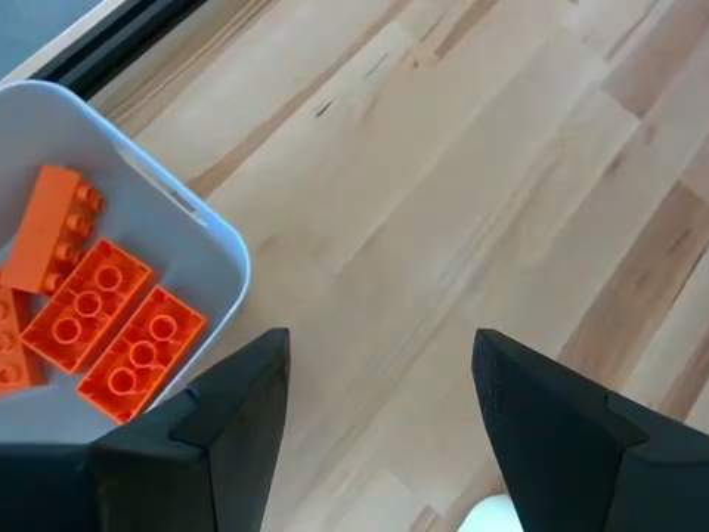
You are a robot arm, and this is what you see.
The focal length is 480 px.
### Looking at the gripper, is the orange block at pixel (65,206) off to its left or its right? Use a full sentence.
To bring the tool in line with the orange block at pixel (65,206), nudge it left.

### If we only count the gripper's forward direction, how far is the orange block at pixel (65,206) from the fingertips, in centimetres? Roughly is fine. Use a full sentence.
Counting only the direction the gripper points, the orange block at pixel (65,206) is ahead of the jaw tips by 15 centimetres.

